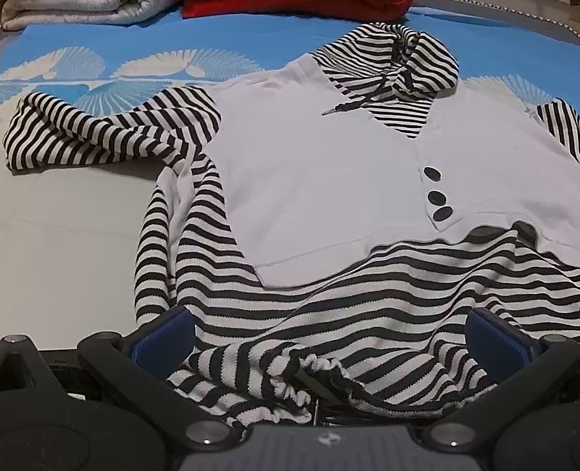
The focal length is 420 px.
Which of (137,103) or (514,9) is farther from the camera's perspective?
(514,9)

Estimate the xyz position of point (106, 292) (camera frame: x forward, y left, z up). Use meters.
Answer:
(0.326, 0.156, -0.049)

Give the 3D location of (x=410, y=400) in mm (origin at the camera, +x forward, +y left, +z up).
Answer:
(250, -77, -110)

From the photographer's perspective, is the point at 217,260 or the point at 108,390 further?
the point at 217,260

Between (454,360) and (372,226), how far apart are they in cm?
14.9

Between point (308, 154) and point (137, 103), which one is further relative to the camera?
point (137, 103)

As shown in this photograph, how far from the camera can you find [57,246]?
36.1 centimetres

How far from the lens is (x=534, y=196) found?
40.3 cm

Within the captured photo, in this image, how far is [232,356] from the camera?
252 mm

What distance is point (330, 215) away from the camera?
0.386m

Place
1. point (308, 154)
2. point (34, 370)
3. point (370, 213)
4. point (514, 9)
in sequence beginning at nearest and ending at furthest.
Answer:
point (34, 370) → point (370, 213) → point (308, 154) → point (514, 9)

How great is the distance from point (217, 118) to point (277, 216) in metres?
0.192

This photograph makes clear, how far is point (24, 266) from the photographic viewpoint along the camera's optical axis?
341mm

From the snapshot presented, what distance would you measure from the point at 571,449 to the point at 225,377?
224 mm

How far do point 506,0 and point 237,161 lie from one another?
1.378m

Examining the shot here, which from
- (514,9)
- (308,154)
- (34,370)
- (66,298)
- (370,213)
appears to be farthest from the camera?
(514,9)

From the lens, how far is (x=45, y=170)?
17.70 inches

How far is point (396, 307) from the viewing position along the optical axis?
29.2 cm

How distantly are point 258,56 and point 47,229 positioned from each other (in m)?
0.509

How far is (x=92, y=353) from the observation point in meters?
0.086

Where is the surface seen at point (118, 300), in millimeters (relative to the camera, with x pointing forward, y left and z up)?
(321, 142, -54)

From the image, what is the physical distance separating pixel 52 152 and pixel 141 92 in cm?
21.4

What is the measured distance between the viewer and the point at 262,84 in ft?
1.993
